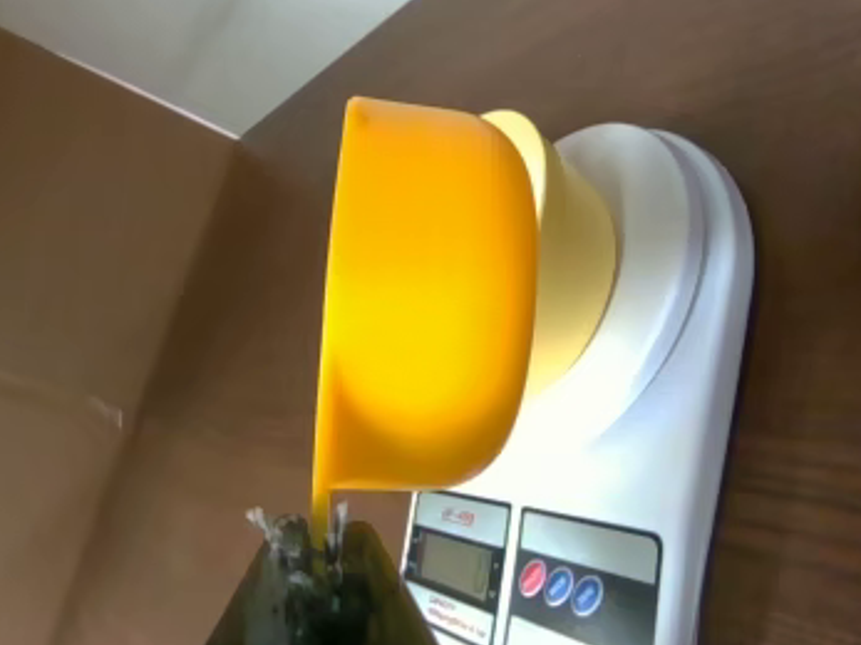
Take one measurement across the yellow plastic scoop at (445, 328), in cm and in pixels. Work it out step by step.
True size ≈ 2.8 cm
Opposite edges: (326, 319), (528, 335)
Size in the image = sqrt((528 - 326)^2 + (335 - 319)^2) = 203 px
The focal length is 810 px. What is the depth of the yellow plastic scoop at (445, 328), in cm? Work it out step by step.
Distance from the camera = focal length * true size / size in the image = 810 * 2.8 / 203 = 11.2 cm
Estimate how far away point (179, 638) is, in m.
0.608
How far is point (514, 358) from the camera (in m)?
0.109
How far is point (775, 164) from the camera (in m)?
0.294
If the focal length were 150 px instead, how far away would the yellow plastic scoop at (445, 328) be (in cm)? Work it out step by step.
Distance from the camera = focal length * true size / size in the image = 150 * 2.8 / 203 = 2.1 cm
